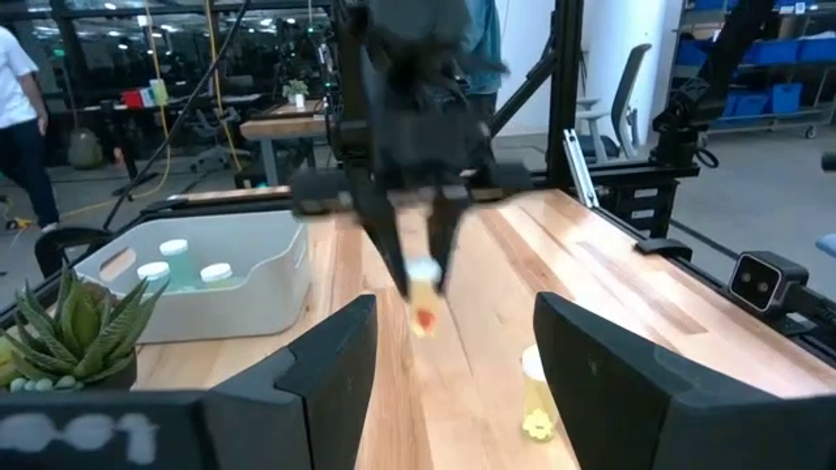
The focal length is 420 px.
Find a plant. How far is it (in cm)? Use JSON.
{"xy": [73, 345], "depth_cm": 27.4}
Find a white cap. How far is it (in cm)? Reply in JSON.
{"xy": [175, 247], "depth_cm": 45.7}
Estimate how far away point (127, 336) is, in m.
0.29
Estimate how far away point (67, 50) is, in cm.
359.6
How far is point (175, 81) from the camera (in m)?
3.55
